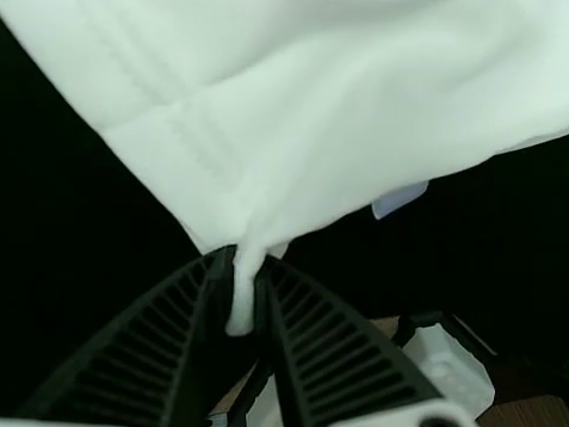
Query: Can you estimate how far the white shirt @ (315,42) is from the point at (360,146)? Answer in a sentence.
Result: As the crow flies, the point at (360,146) to the white shirt @ (315,42) is 2.9 cm.
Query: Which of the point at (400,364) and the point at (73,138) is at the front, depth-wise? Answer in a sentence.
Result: From the camera's viewpoint, the closer of the point at (400,364) and the point at (73,138) is the point at (400,364).
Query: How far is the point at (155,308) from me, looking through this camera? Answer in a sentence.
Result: From the lens, the point at (155,308) is about 10.6 cm away.
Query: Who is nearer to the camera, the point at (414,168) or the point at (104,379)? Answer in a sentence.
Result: From the camera's viewpoint, the closer of the point at (414,168) and the point at (104,379) is the point at (104,379).
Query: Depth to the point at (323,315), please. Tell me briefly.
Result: The scene depth at the point at (323,315) is 10.7 cm.
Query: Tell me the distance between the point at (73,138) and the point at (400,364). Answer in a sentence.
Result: The estimated distance from the point at (400,364) to the point at (73,138) is 10.4 cm.
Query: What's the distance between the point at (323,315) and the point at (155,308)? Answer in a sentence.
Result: Going straight from the point at (323,315) to the point at (155,308) covers 3.3 cm.
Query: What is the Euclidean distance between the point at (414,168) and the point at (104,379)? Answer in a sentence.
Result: The 3D distance between the point at (414,168) and the point at (104,379) comes to 9.4 cm.
